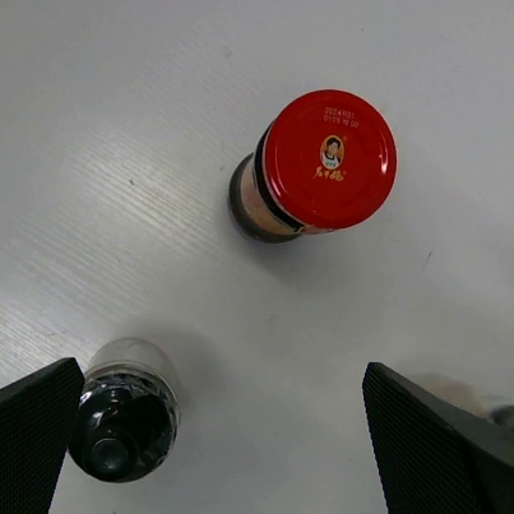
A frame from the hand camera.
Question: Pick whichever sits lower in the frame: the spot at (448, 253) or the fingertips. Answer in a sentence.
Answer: The fingertips are lower in the frame.

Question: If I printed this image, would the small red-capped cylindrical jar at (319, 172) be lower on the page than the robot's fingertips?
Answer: No.

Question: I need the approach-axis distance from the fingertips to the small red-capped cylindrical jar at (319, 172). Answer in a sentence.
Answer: Ignoring sideways offset, the small red-capped cylindrical jar at (319, 172) is ahead of the fingertips along the approach axis by 11.8 cm.

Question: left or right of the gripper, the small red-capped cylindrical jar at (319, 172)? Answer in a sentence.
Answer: To grasp the small red-capped cylindrical jar at (319, 172), the jaws have to slide right.

